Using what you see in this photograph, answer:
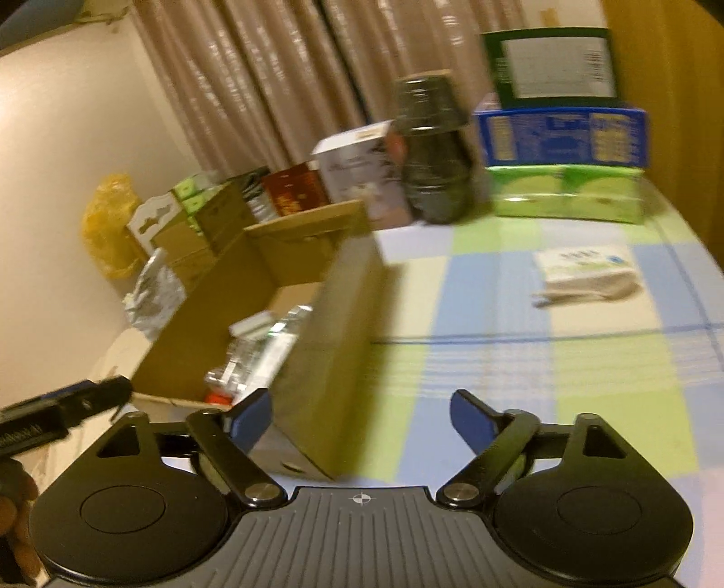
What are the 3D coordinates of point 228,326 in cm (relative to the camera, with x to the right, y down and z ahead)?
(-18.8, 2.1, 45.9)

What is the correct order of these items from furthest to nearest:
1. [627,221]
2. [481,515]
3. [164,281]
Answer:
[164,281] > [627,221] > [481,515]

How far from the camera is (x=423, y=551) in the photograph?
42mm

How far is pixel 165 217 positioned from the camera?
1.323 metres

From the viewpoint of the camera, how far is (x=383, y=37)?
108.9 cm

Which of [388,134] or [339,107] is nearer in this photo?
[388,134]

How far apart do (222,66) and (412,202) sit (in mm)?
1441

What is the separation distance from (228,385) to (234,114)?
1.619 m

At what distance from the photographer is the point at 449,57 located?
1105 mm

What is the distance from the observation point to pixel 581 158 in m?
0.390

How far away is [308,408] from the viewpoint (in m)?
0.262

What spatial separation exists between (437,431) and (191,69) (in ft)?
6.404

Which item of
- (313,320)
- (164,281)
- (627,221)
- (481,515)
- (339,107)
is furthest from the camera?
(339,107)

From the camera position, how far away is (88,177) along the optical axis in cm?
111.7

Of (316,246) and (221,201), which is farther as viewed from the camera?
(221,201)

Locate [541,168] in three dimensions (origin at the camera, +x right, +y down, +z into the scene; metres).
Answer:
(0.281, -0.223, 0.432)

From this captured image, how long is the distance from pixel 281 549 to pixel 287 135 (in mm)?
1690

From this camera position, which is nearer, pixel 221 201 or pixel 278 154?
pixel 221 201

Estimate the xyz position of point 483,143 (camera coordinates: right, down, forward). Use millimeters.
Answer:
(193, -264, 455)

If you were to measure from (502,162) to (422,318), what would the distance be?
289mm

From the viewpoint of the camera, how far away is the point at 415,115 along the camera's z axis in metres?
0.442

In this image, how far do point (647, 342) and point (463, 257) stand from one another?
0.293 metres

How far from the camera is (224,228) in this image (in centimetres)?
119.5
